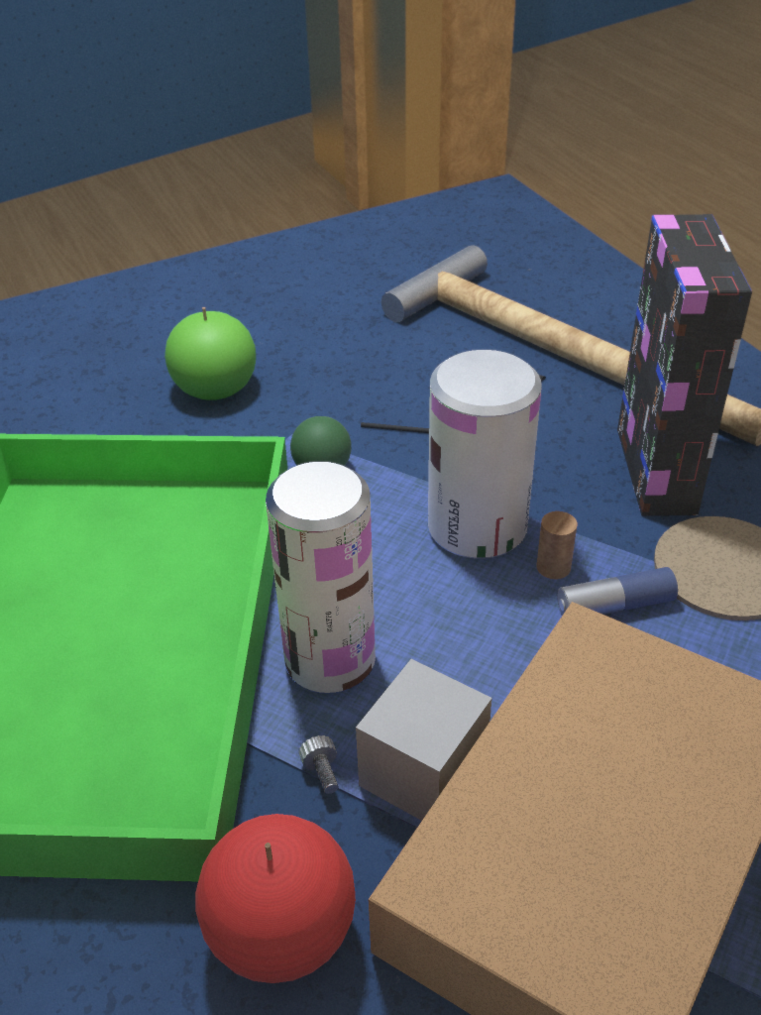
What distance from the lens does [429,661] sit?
627mm

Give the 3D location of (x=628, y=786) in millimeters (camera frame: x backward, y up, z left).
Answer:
(-503, -131, -117)

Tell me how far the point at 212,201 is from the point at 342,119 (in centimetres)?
39.1

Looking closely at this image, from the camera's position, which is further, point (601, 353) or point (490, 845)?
point (601, 353)

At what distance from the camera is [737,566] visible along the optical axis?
67.6cm

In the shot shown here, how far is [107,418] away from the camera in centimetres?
81.3

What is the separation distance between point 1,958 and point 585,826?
27.9cm

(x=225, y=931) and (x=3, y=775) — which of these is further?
(x=3, y=775)

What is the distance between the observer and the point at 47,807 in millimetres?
555

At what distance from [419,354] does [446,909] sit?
1.668 ft

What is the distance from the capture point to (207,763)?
1.881 feet

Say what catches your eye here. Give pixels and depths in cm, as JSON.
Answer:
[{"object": "block", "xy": [418, 736], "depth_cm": 52.6}, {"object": "box", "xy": [681, 361], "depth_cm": 63.7}]

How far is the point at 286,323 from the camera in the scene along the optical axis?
91.0 centimetres

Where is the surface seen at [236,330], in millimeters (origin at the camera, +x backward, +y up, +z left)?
(-798, 132, 108)

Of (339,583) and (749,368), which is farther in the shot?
(749,368)

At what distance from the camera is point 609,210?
8.750 feet

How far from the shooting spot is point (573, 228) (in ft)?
3.37

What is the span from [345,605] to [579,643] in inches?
4.98
